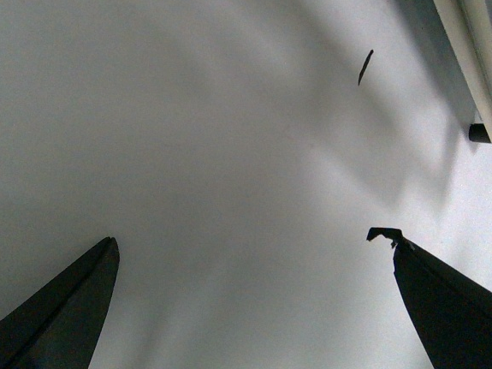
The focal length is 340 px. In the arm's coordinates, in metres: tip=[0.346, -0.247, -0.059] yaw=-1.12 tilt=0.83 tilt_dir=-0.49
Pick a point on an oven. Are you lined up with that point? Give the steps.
Oven: pixel (466, 35)
Spot straight below the gripper: (197, 225)
Offset right in the picture ≈ 0.134 m
Offset up in the picture ≈ 0.085 m
Picture right, in the arm's axes = (cos(yaw), sin(yaw)) = (cos(-1.12), sin(-1.12)) = (0.436, -0.900)
Picture up, in the arm's axes = (-sin(yaw), cos(yaw)) = (0.900, 0.436)
Move = offset right × picture right + offset up × picture up = 0.134 × (0.436, -0.900) + 0.085 × (0.900, 0.436) = (0.135, -0.084) m
Goal = tip + move = (0.346, -0.247) + (0.135, -0.084) = (0.481, -0.331) m
Length of the move = √(0.135² + (-0.084)²) = 0.159 m
Lined up (within 0.02 m)? 0.159 ≥ 0.02, so no
